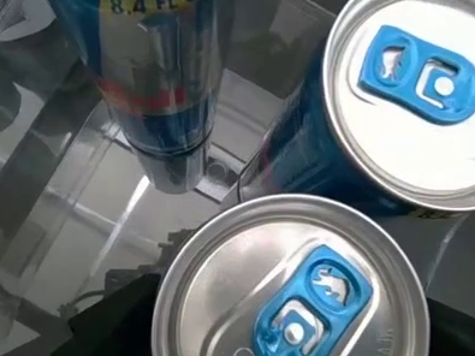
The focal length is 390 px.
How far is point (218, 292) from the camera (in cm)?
7.6
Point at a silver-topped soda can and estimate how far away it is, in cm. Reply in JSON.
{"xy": [291, 324], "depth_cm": 7.2}
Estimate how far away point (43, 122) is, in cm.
21.0
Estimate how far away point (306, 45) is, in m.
0.230
